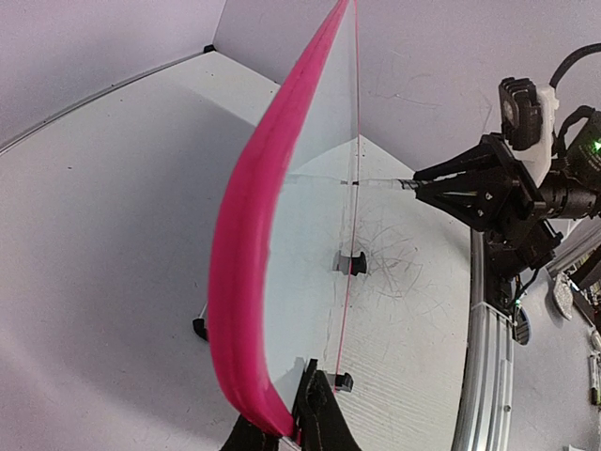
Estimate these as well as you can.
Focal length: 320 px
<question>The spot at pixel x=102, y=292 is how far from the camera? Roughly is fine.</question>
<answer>0.28 m</answer>
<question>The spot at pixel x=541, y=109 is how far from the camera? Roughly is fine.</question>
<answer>0.18 m</answer>
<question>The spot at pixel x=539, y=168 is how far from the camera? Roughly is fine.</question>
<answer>0.21 m</answer>
